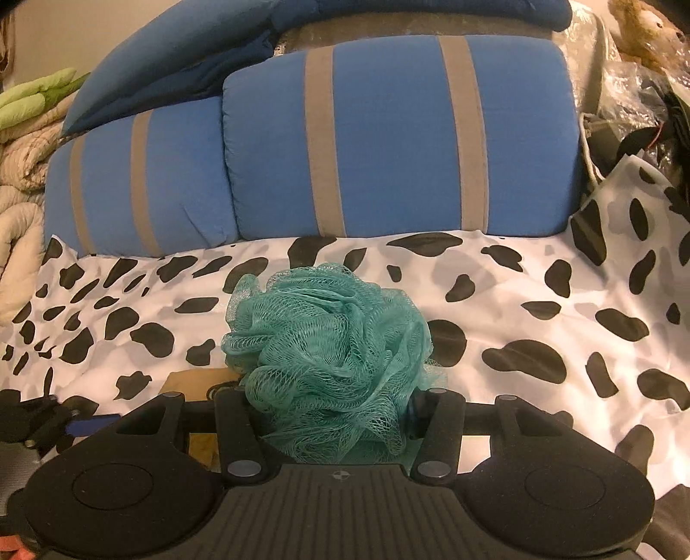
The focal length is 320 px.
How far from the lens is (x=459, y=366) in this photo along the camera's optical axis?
288 mm

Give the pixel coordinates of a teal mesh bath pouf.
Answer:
(327, 349)

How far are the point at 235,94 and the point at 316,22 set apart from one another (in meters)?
0.214

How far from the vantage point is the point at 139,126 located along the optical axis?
48.7cm

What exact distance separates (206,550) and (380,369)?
0.260 feet

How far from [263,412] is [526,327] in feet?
0.911

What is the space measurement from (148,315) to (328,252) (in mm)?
291

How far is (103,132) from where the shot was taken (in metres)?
0.494

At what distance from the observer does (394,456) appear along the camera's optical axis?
0.101 meters

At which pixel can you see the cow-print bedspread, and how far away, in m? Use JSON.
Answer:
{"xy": [538, 301], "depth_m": 0.307}

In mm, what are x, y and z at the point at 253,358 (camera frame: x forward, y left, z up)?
(114, 32, -22)

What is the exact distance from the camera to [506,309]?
304 mm

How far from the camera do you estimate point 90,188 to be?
1.731ft

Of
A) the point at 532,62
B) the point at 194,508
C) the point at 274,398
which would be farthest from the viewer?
the point at 532,62

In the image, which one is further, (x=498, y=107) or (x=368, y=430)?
(x=498, y=107)

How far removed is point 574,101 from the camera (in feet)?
1.064

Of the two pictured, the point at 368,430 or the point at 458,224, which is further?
the point at 458,224

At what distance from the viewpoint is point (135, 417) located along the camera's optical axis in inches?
2.80

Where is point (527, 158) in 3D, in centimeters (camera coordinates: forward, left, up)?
(37.4, -26.8, 20.2)
